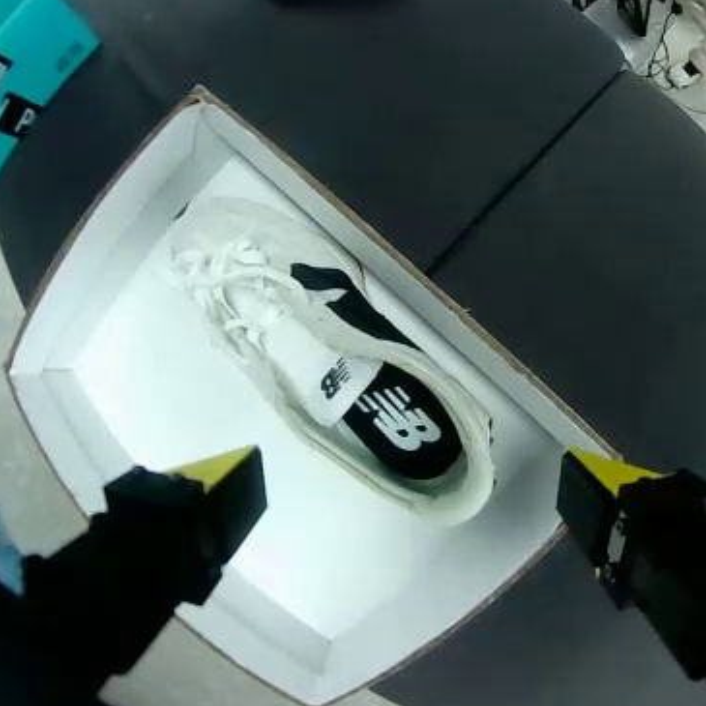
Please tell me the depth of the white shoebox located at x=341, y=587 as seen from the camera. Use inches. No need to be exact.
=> 11
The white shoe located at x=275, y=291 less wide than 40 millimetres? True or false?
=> False.
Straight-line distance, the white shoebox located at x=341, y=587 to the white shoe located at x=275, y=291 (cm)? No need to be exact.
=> 26
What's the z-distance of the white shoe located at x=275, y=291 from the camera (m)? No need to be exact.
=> 0.23
